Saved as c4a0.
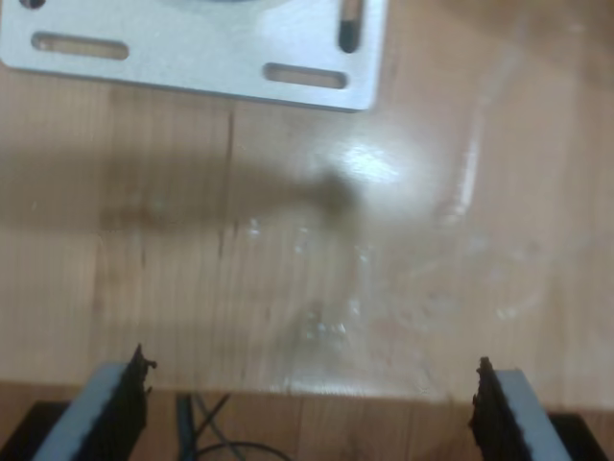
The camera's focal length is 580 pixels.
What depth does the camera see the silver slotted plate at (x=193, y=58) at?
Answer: Around 0.200 m
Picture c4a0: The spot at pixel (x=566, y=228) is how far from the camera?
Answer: Around 0.233 m
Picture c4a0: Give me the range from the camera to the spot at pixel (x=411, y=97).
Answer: Around 0.217 m
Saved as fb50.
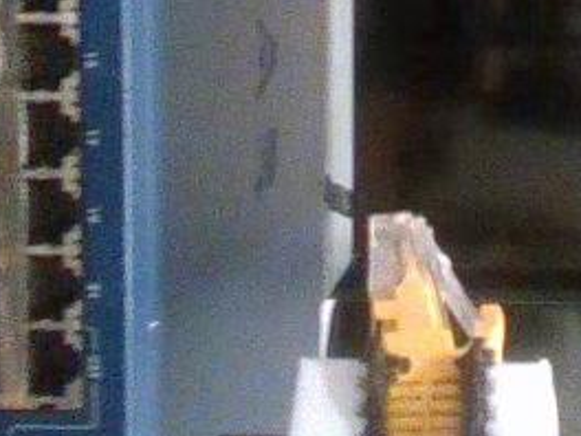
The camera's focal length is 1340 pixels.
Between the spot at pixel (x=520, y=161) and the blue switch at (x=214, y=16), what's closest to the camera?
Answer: The blue switch at (x=214, y=16)
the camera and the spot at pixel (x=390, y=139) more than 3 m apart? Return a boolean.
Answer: False
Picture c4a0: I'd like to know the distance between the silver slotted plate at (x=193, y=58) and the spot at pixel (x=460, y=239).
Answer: Around 0.119 m
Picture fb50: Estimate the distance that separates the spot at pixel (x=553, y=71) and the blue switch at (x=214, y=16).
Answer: Around 1.119 m
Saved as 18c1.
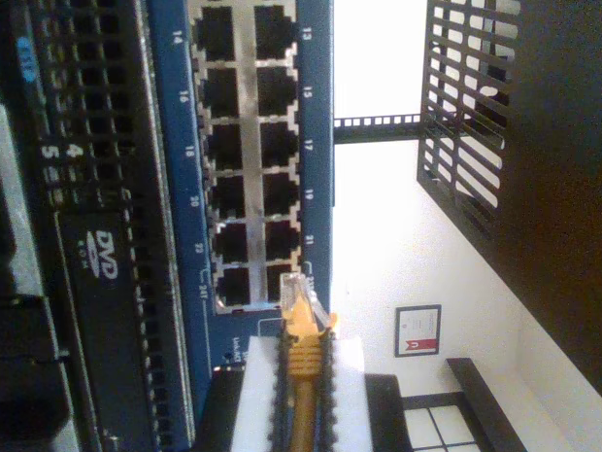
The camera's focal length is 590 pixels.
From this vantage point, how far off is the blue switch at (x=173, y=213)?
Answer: Around 0.160 m
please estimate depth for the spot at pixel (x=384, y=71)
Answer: Around 1.708 m
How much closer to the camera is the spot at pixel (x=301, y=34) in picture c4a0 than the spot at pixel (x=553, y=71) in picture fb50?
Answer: 1.171 m
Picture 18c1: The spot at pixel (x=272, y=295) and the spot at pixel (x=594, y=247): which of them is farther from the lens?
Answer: The spot at pixel (x=594, y=247)
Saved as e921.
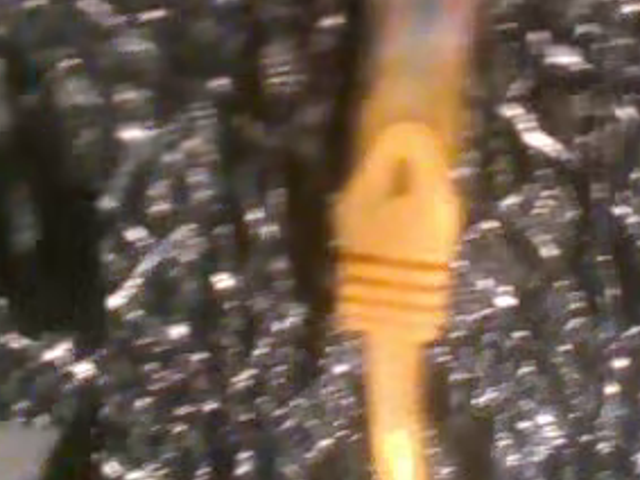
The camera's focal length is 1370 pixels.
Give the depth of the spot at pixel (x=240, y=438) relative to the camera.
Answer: Around 0.164 m
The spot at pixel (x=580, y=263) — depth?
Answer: Around 0.154 m
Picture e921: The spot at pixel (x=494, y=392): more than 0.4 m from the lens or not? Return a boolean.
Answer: False
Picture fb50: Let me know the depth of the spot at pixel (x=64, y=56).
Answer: Around 0.246 m
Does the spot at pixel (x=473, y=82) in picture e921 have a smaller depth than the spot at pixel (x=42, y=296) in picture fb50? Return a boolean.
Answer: True
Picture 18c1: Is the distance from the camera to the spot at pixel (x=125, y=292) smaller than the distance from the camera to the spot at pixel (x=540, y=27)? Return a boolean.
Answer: True
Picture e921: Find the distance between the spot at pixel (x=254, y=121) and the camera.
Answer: Around 0.144 m
